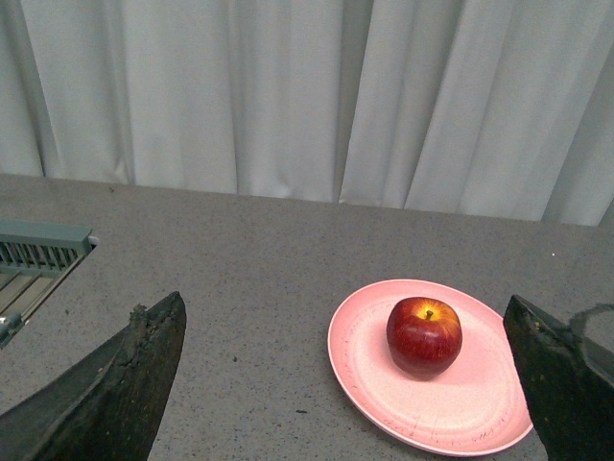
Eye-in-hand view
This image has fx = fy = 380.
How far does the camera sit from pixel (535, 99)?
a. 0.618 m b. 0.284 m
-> a. 0.618 m
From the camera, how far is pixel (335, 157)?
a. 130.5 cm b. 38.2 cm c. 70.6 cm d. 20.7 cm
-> c. 70.6 cm
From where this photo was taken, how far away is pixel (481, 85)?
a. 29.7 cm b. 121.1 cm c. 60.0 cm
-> c. 60.0 cm
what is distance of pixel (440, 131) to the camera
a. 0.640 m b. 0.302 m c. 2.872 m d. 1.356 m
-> a. 0.640 m
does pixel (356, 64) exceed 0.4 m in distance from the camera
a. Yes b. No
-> a. Yes
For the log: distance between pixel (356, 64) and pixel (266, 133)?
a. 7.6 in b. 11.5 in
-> a. 7.6 in
